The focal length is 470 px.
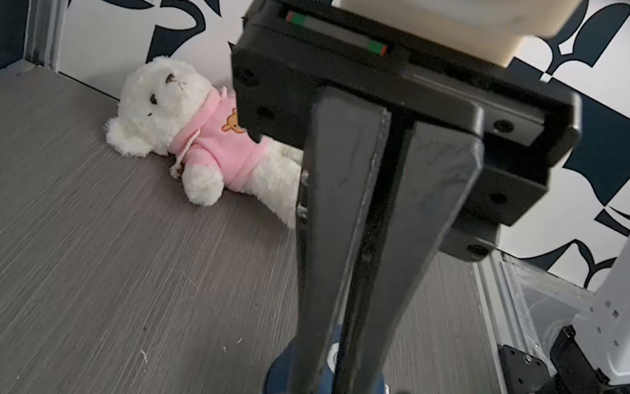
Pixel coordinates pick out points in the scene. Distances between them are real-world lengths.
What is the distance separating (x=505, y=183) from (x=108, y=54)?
725 millimetres

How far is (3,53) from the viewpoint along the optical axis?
661 millimetres

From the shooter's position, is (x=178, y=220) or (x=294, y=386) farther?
(x=178, y=220)

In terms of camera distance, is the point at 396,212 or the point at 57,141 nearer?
the point at 396,212

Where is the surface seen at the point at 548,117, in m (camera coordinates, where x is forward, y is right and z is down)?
(0.131, 0.068, -0.022)

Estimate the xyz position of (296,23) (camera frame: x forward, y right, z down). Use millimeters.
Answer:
(123, -5, -45)

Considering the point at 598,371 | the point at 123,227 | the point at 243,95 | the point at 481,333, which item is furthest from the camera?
the point at 481,333

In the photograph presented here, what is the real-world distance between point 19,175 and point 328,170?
523mm

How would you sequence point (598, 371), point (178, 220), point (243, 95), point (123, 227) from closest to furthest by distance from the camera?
point (243, 95) → point (598, 371) → point (123, 227) → point (178, 220)

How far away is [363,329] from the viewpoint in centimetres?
10.8

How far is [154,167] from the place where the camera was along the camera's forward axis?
623 mm

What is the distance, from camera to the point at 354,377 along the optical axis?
107 millimetres

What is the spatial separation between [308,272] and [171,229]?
0.476 m

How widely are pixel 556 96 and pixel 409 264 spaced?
0.211ft

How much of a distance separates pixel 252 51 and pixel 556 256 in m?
0.848

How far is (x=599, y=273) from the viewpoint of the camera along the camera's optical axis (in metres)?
0.834

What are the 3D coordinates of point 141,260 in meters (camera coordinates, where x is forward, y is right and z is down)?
(0.508, -0.182, 0.060)

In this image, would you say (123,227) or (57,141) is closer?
(123,227)

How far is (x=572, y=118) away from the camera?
12.6 centimetres

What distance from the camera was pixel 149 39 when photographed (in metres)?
0.705

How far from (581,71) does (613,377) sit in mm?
408

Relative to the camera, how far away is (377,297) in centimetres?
10.9

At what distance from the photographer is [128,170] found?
1.968 feet
